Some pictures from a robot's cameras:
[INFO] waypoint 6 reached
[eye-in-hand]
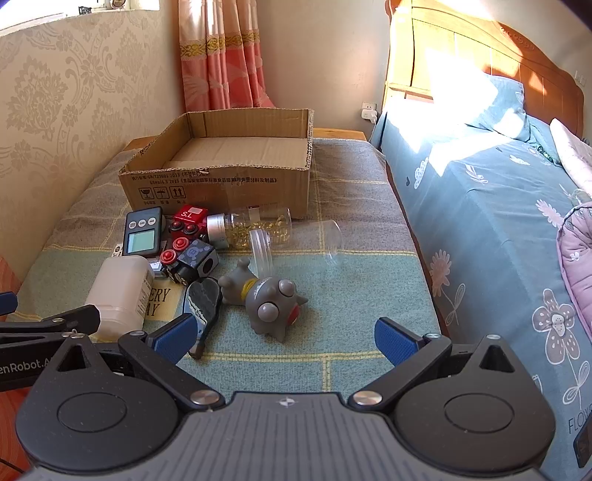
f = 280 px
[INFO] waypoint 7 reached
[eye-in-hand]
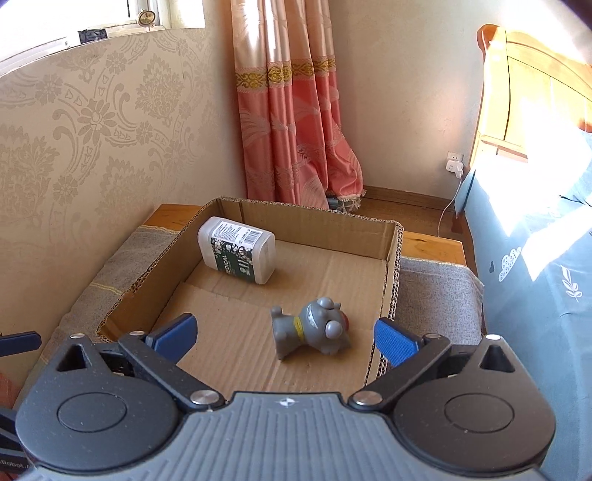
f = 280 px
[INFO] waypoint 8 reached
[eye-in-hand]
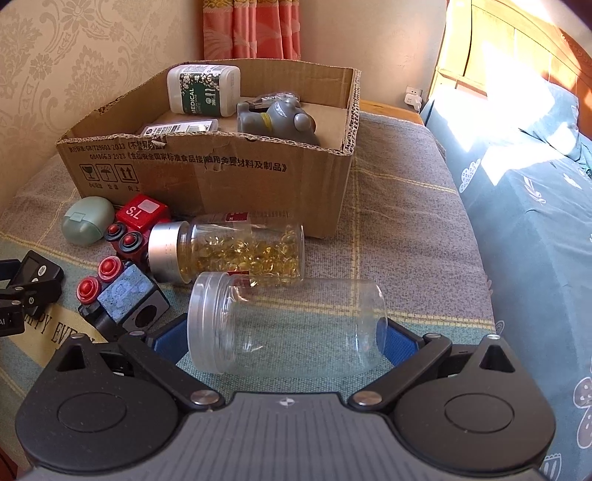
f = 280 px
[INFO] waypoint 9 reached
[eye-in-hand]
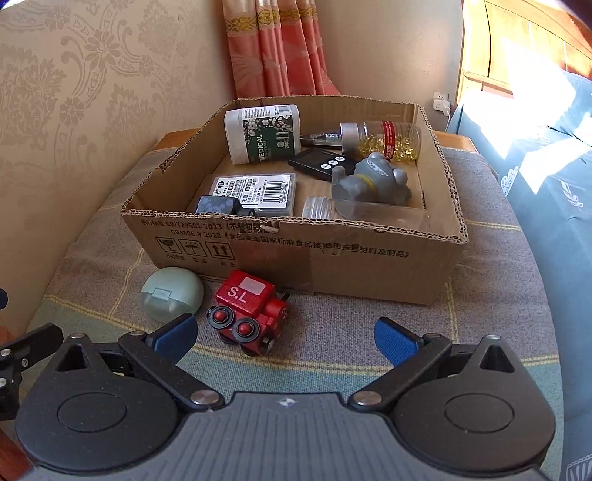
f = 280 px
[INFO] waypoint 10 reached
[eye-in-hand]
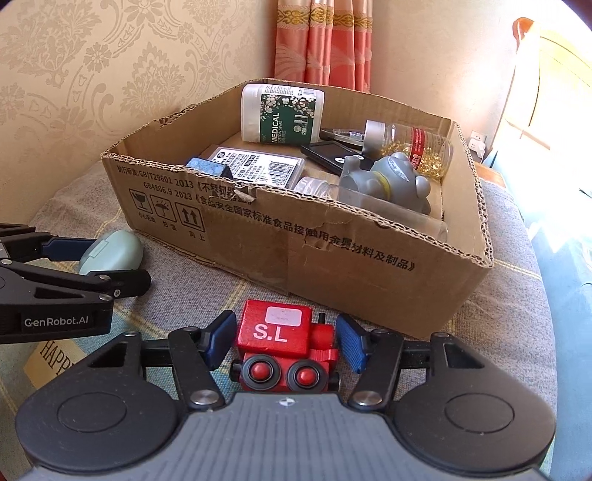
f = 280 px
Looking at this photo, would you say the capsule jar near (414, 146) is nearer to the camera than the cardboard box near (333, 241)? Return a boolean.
False
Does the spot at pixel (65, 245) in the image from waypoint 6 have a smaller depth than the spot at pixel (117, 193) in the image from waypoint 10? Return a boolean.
False
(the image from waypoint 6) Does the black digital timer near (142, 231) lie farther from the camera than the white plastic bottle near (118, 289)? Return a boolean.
True
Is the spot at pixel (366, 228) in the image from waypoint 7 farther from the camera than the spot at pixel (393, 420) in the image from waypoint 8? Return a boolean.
True
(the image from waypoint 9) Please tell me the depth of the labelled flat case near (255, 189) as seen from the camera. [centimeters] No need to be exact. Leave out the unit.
26
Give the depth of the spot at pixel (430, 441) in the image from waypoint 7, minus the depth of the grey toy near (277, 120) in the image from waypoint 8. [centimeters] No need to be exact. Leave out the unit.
-18
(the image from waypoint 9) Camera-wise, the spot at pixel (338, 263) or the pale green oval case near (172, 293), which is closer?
spot at pixel (338, 263)
